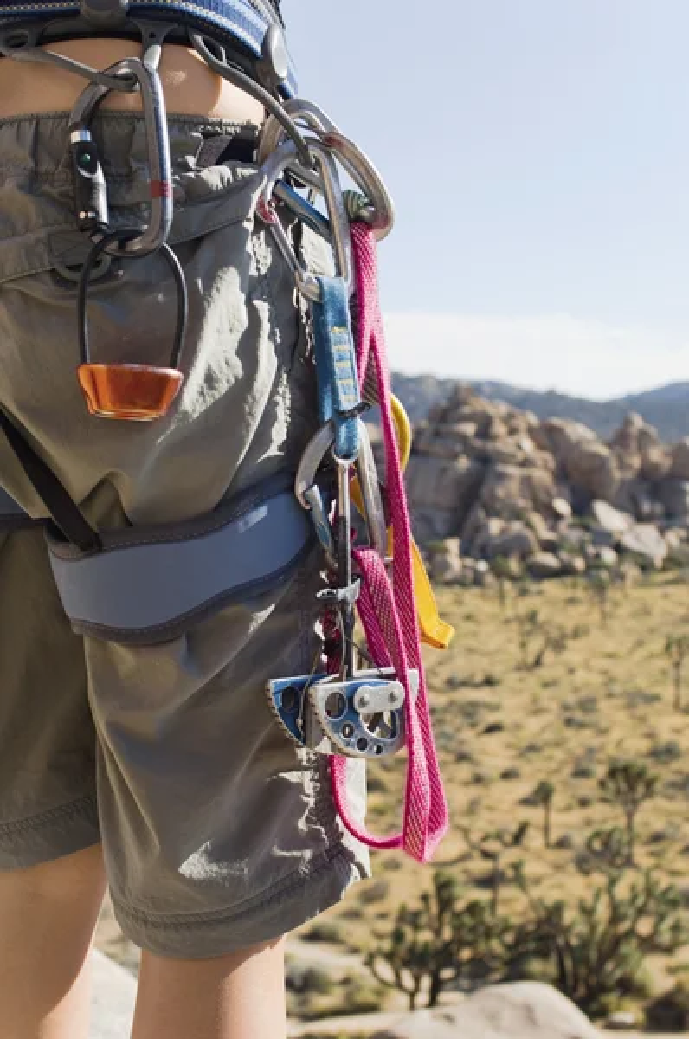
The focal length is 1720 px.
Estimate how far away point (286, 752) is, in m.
1.021
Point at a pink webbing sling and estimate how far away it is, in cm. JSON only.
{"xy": [390, 596], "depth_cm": 105.4}
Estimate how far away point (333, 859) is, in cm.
104.3
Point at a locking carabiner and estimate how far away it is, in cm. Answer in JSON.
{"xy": [94, 168], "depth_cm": 99.0}
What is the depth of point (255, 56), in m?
1.089
